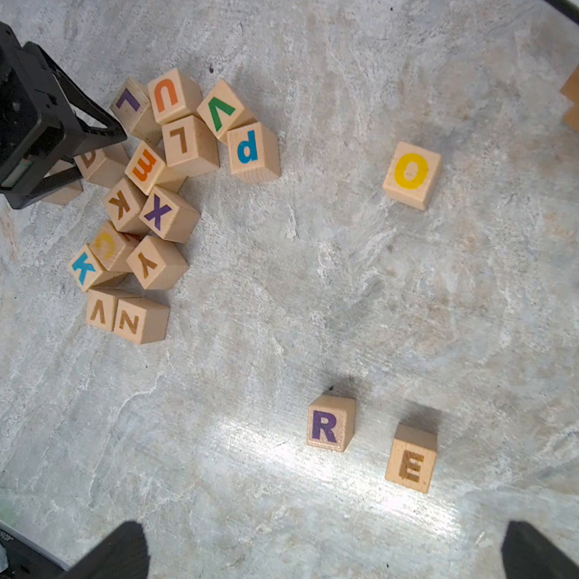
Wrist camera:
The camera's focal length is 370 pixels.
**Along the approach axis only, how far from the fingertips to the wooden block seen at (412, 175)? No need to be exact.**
~195 mm

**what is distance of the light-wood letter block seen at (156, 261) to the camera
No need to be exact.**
~304 mm

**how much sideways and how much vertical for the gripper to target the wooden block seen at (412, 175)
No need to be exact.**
right by 50 mm, up by 62 mm

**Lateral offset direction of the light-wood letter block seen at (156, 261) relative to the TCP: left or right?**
left

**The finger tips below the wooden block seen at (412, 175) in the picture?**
yes

